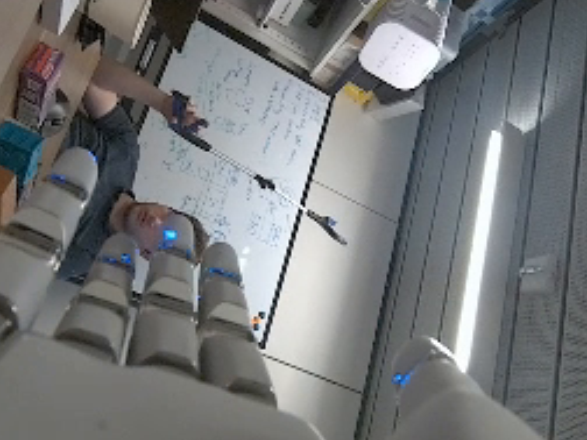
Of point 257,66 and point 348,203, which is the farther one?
point 348,203

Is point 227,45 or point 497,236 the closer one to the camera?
point 497,236

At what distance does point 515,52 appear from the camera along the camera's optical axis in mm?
2539

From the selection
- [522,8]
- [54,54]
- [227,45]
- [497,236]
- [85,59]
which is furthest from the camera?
[522,8]

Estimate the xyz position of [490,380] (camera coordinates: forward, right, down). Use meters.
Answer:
(1.871, 0.704, 0.539)

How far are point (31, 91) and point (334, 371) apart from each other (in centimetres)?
202.3

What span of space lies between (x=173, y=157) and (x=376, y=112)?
1197 mm

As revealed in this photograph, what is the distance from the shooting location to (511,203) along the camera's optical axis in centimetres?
213.7

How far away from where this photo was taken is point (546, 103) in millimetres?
2216

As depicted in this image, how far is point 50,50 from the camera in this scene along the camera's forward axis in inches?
28.31

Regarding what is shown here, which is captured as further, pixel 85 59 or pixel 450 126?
pixel 450 126

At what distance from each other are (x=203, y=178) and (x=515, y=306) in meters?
1.31

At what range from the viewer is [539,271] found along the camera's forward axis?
6.234 feet

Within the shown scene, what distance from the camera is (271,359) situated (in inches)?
92.36

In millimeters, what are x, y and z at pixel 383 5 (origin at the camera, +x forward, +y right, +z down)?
(2229, 369, -824)

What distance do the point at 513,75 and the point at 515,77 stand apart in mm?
27

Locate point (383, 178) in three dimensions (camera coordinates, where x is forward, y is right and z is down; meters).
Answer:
(2.803, 0.473, -0.201)

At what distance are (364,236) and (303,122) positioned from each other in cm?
63.5

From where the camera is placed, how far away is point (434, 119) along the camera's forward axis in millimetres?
2893

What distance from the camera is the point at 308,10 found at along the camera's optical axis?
2.60 m

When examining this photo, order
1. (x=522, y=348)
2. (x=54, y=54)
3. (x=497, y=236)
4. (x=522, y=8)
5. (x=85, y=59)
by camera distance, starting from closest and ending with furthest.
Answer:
1. (x=54, y=54)
2. (x=85, y=59)
3. (x=522, y=348)
4. (x=497, y=236)
5. (x=522, y=8)

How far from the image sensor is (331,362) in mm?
2473

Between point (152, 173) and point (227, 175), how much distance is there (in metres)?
0.32
